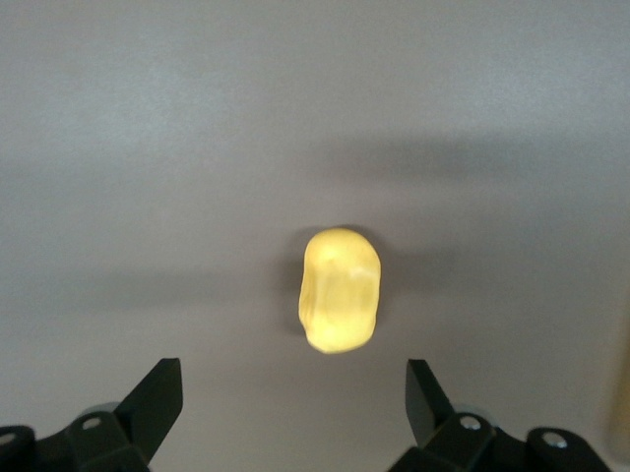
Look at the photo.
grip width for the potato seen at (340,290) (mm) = 52
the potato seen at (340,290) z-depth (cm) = 23.9
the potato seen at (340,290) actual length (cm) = 8.3
